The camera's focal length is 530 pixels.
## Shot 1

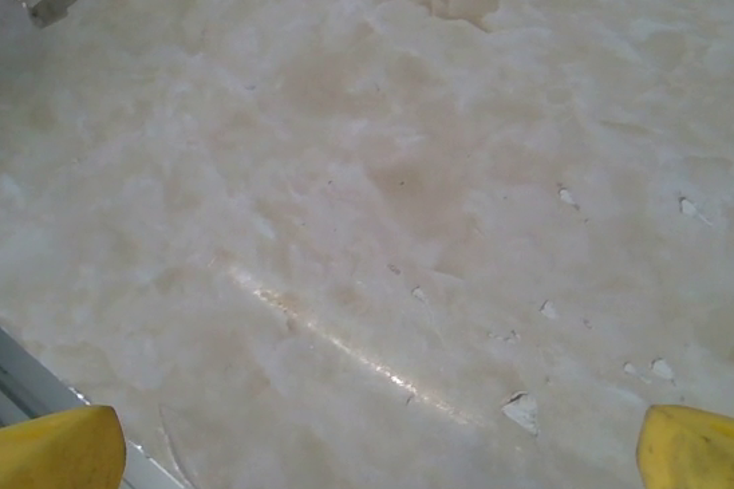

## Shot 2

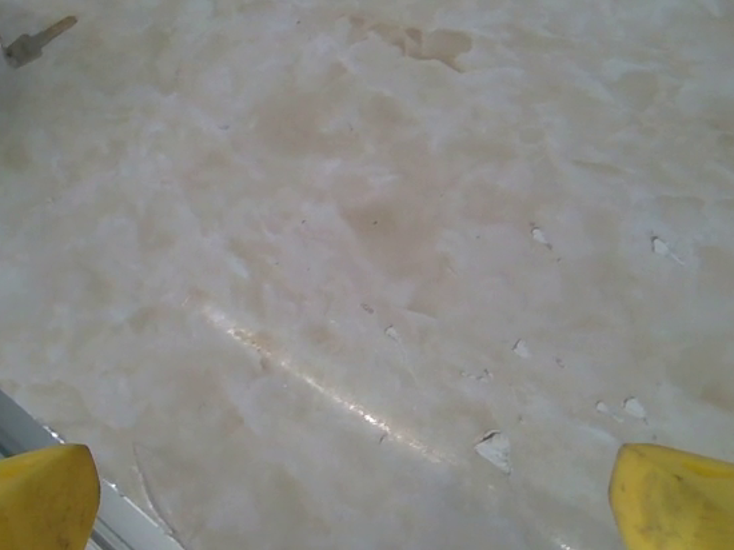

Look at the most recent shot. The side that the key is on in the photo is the left.
